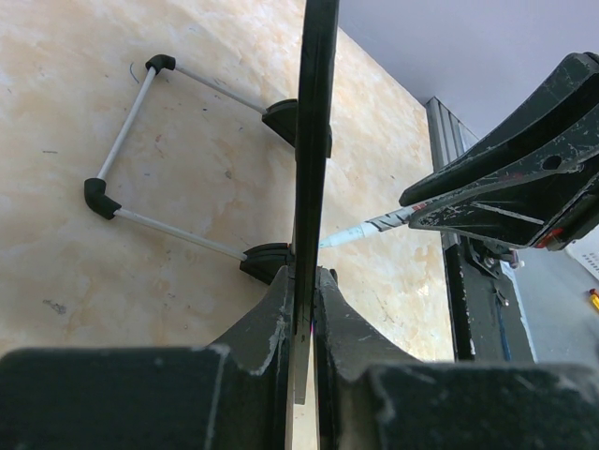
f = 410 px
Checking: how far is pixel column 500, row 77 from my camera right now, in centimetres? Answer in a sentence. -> The estimated depth of pixel column 500, row 77 from the camera is 73.3 centimetres.
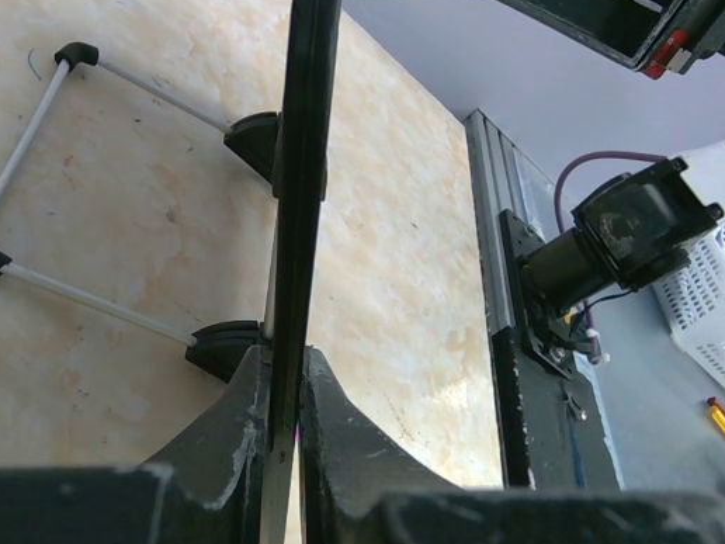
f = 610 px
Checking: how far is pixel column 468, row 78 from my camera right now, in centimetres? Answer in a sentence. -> The estimated depth of pixel column 468, row 78 from the camera is 79.1 centimetres.
